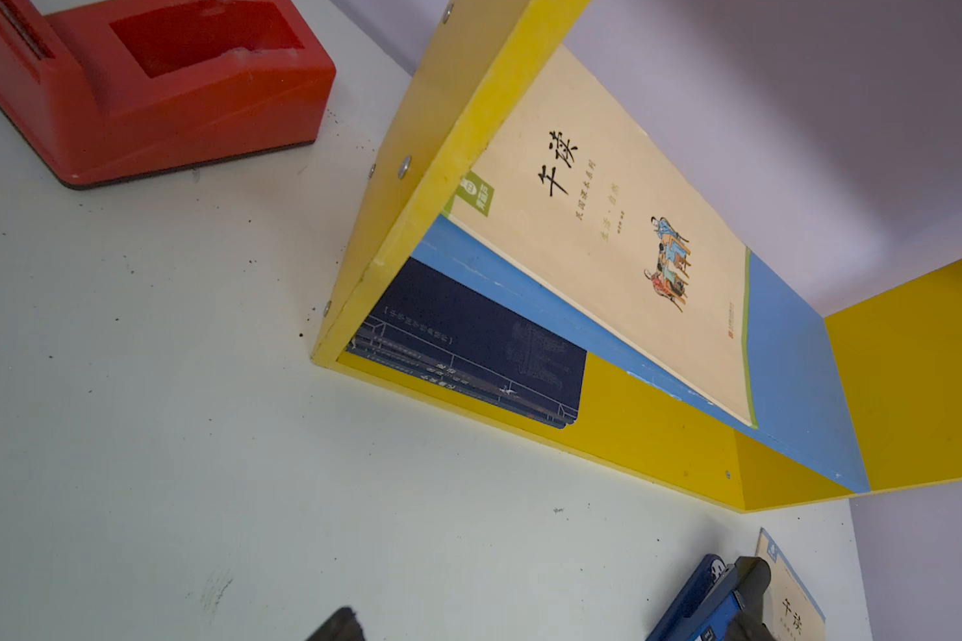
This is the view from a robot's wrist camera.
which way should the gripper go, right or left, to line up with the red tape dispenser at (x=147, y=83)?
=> left
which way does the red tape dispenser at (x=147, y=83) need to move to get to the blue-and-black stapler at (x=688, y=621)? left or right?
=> right
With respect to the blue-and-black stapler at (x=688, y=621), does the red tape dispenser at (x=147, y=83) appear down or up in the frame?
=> up
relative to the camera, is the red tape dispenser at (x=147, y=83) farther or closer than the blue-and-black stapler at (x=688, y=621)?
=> closer
